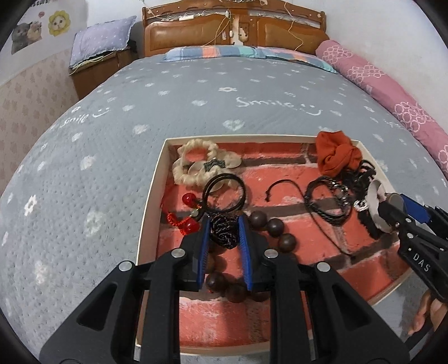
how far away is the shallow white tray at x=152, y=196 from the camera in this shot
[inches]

Its depth is about 6.6 in.

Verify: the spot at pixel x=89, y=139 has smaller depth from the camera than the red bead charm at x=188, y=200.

No.

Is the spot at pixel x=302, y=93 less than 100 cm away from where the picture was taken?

Yes.

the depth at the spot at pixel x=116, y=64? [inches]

Maybe 38.9 in.

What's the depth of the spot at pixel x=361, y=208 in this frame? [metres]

I'd estimate 0.170 m.

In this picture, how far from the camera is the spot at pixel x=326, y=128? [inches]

Around 12.9 in.

